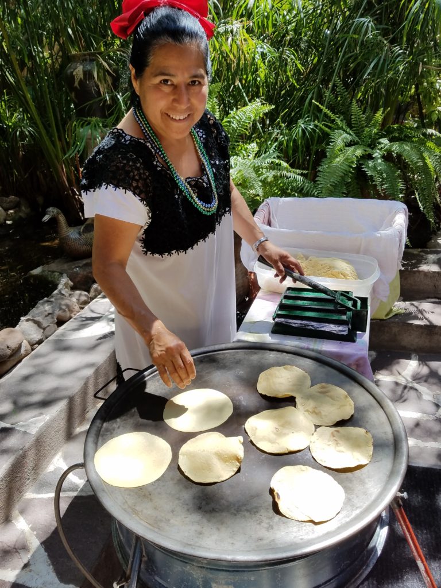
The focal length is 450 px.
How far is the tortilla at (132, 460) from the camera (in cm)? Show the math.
Edge pixels: (93, 459), (171, 459)
Real size ≈ 19.1 cm
Size in the image = 171 − 93 = 78 px
Distance = focal length × real size / size in the image = 450 × 19.1 / 78 = 110.2 cm
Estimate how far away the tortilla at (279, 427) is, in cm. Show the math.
Edge pixels: (245, 429), (314, 429)
Real size ≈ 18.3 cm
Size in the image = 314 − 245 = 69 px
Distance = focal length × real size / size in the image = 450 × 18.3 / 69 = 119.3 cm
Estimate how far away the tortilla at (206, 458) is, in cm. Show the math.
Edge pixels: (178, 457), (243, 457)
Real size ≈ 16.1 cm
Size in the image = 243 − 178 = 65 px
Distance = focal length × real size / size in the image = 450 × 16.1 / 65 = 111.5 cm
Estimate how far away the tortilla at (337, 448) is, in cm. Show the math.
Edge pixels: (309, 448), (373, 448)
Real size ≈ 15.8 cm
Size in the image = 373 − 309 = 64 px
Distance = focal length × real size / size in the image = 450 × 15.8 / 64 = 111.1 cm
